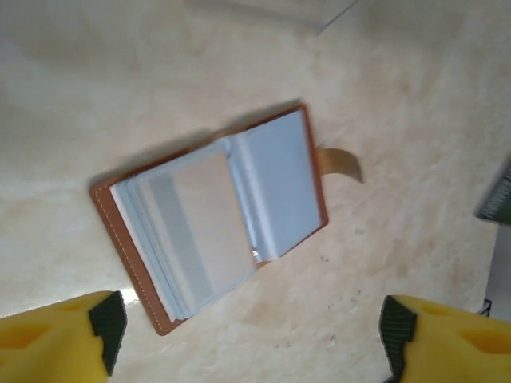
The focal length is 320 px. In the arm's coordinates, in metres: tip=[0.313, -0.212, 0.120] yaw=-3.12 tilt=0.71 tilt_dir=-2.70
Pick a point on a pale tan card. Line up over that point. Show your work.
Pale tan card: at (209, 219)
Where the gripper would land: (141, 230)
Gap right in the image ≈ 0.041 m
Gap up in the image ≈ 0.000 m
Image right, in the arm's axes = (cos(yaw), sin(yaw)) = (cos(-3.12), sin(-3.12)) = (-1.000, -0.022)
Image up, in the arm's axes = (-sin(yaw), cos(yaw)) = (0.022, -1.000)
Move = gap right * image right + gap up * image up = 0.041 * (-1.000, -0.022) + 0.000 * (0.022, -1.000) = (-0.041, -0.001) m
New position = tip + move = (0.313, -0.212) + (-0.041, -0.001) = (0.272, -0.213) m
Distance to move = sqrt((-0.041)^2 + (-0.001)^2) = 0.041 m
Lined up to begin with (within 0.02 m)? 0.041 >= 0.02, so no
